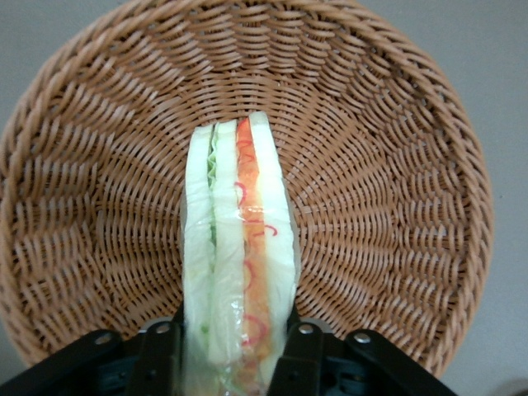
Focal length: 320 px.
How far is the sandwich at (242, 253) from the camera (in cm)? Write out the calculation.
Real size ≈ 5.2 cm
Endpoints: (183, 253), (299, 253)
Size in the image = 299 − 183 = 116 px
Depth = focal length × real size ÷ size in the image = 320 × 5.2 ÷ 116 = 14.3 cm
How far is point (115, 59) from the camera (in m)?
0.180
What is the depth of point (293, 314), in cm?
13.4
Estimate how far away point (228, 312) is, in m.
0.130
